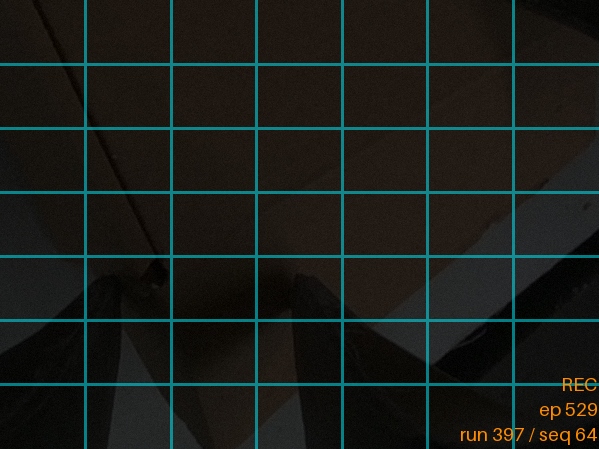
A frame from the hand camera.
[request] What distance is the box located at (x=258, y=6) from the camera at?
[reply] ~0.140 m
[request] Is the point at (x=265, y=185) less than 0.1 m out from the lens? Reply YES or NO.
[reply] NO
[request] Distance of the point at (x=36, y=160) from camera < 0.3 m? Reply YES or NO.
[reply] YES
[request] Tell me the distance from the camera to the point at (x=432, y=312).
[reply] ~0.260 m
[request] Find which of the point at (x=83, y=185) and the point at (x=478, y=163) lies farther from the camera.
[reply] the point at (x=478, y=163)
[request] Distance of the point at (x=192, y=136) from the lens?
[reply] ~0.132 m
